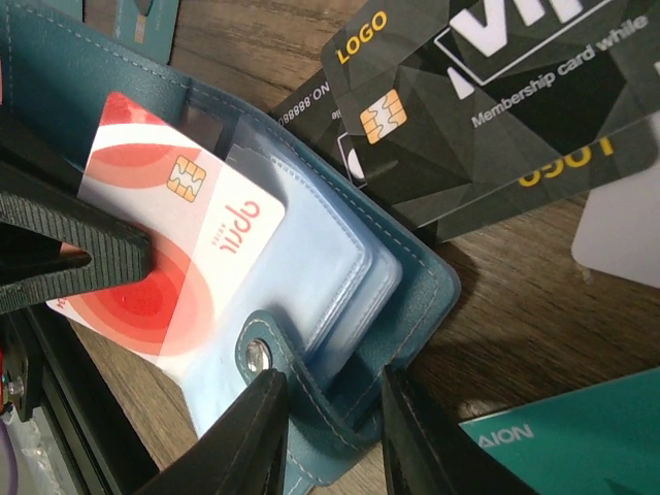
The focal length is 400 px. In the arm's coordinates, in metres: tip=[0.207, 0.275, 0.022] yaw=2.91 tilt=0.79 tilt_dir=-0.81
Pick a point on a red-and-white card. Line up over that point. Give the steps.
Red-and-white card: at (175, 248)
Going straight down, the gripper lands at: (334, 392)
Offset right in the picture ≈ -0.053 m
Offset up in the picture ≈ 0.033 m
Picture right, in the arm's axes = (cos(yaw), sin(yaw)) = (cos(2.91), sin(2.91)) = (-0.973, 0.230)
Picture up, in the arm's axes = (-sin(yaw), cos(yaw)) = (-0.230, -0.973)
Move = offset right × picture right + offset up × picture up = -0.053 × (-0.973, 0.230) + 0.033 × (-0.230, -0.973) = (0.044, -0.044) m
Goal = tip + move = (0.207, 0.275) + (0.044, -0.044) = (0.251, 0.231) m
Length of the move = √(0.044² + (-0.044)²) = 0.062 m
Lined up to begin with (within 0.02 m)? 0.062 ≥ 0.02, so no
